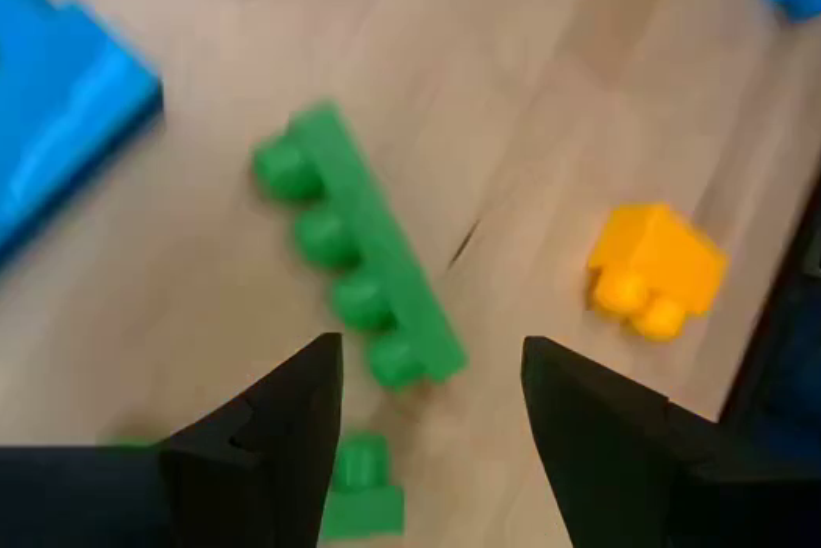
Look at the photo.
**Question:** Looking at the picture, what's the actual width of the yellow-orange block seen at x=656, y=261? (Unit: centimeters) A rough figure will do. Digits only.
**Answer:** 7

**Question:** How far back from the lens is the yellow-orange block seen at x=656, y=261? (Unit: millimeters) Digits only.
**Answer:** 262

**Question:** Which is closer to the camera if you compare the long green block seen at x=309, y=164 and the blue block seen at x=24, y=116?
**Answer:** blue block

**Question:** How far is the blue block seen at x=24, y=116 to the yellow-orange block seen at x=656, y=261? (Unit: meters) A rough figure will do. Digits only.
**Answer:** 0.28

